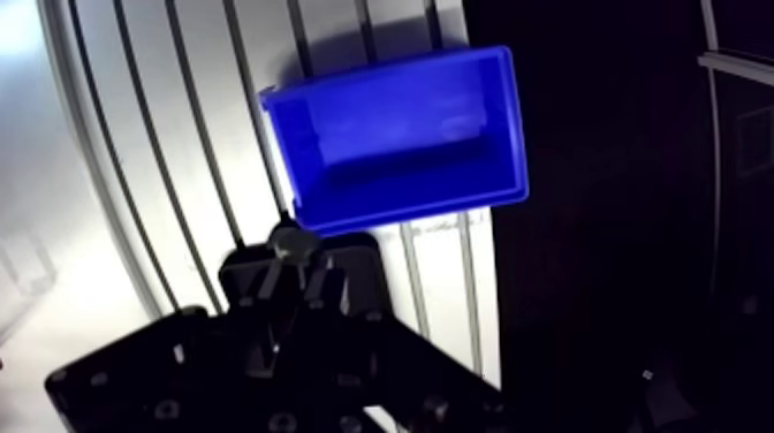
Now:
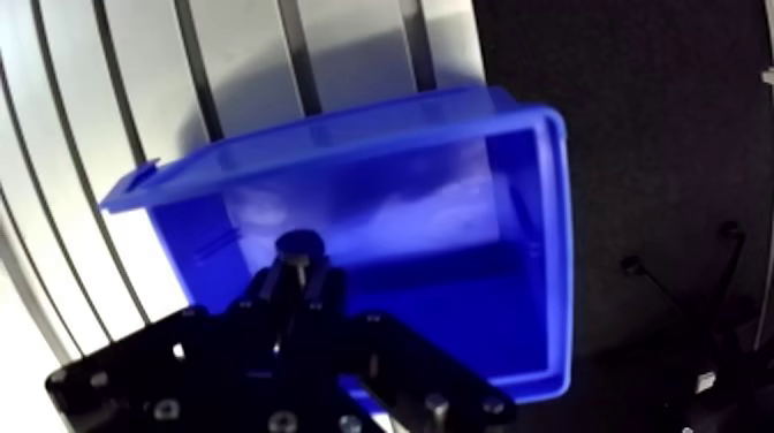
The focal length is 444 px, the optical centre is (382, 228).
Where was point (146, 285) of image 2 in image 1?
[238, 185]
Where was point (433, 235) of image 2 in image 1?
[441, 132]
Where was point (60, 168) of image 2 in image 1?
[173, 101]
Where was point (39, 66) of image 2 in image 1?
[164, 27]
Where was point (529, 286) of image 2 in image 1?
[500, 153]
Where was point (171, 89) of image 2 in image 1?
[278, 45]
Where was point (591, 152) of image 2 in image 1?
[544, 128]
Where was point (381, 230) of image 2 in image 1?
[411, 130]
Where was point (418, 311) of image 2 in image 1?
[436, 176]
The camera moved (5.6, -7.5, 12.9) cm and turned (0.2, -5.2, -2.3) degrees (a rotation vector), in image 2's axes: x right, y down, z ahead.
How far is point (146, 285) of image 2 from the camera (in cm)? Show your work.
Match in image 1: (238, 185)
Lens distortion: too large to triangulate
Depth by eye: about 24.1 cm
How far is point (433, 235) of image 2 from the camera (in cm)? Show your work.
Match in image 1: (441, 132)
Lens distortion: small
Without the rotation = (441, 132) rotated by (-0.2, 5.2, 2.3) degrees = (486, 135)
Parallax in y = 135 - 235 = -100 px
Pixels from centre = 135 - 228 = -93 px
Depth = (focal length * move down - pixels from centre * move ahead) / parallax = (444 * (-7.5) - (-93) * 12.9) / (-100) = (-3330 - (-1199.7)) / (-100) = -2130.3 / (-100) = 21.3 cm
